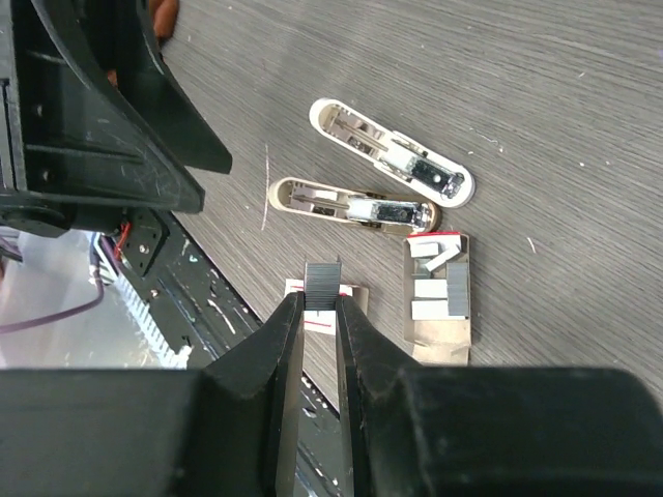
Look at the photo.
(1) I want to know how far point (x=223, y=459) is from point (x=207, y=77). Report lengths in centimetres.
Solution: 45.6 centimetres
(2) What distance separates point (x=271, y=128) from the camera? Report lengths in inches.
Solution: 14.5 inches
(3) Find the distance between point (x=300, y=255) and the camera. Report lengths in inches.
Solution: 13.3 inches
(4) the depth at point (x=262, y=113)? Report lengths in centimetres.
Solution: 37.9 centimetres
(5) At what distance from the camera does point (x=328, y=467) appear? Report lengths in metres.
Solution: 0.303 metres
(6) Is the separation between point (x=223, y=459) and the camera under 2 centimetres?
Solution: nope
